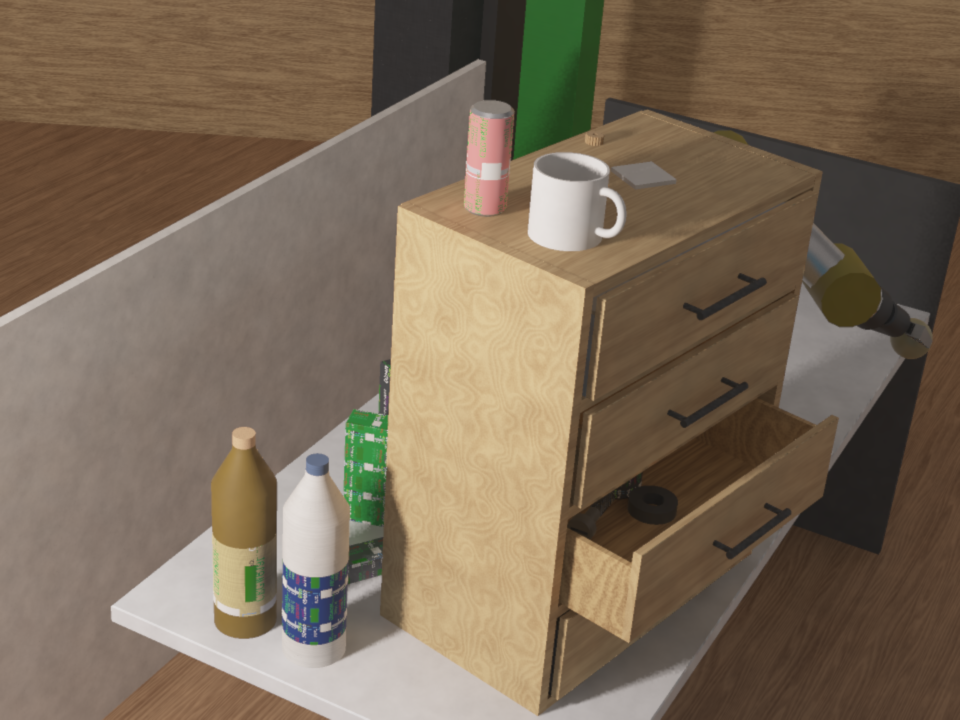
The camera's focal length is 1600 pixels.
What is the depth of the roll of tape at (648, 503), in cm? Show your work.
True size ≈ 6.8 cm
Opposite edges: (628, 501), (676, 508)
Size in the image = √((676 − 628)² + (508 − 501)²) = 49 px
Distance = focal length × true size / size in the image = 1600 × 6.8 / 49 = 222.0 cm
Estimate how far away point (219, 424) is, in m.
2.982
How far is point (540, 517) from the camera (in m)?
1.991
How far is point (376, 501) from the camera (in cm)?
245.3
